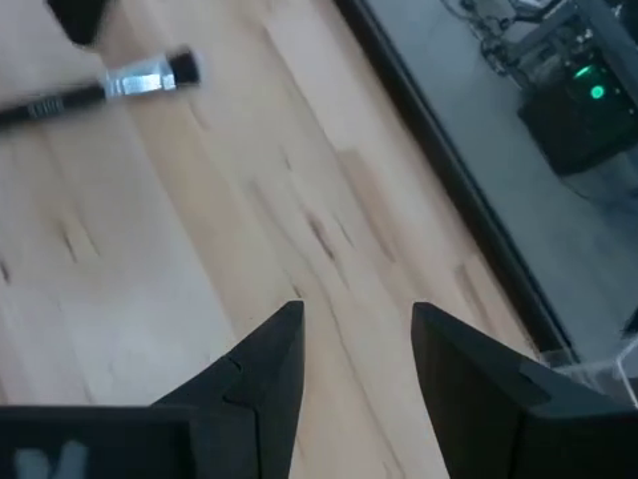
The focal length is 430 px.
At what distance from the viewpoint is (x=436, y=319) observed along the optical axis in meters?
0.09

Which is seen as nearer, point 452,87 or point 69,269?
point 69,269

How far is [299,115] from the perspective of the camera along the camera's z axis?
1.024 feet

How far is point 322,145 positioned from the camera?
312 mm

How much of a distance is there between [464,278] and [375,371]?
12.1cm

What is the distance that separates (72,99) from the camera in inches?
8.78

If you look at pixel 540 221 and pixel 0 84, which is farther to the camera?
pixel 540 221

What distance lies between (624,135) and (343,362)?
8.284 feet

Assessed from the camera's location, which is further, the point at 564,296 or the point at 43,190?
the point at 564,296

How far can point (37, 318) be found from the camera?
0.18 m

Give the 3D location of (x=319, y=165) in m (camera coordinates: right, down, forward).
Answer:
(0.000, -0.051, 0.302)

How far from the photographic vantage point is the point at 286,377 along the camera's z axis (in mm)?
77

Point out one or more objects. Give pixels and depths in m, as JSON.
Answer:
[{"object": "brush", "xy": [77, 99], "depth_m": 0.225}]

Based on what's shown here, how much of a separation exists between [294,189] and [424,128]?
0.15 m

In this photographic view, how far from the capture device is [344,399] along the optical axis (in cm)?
24.0

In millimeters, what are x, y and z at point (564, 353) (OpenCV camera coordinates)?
(197, 91, 344)

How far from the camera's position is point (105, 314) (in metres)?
0.20
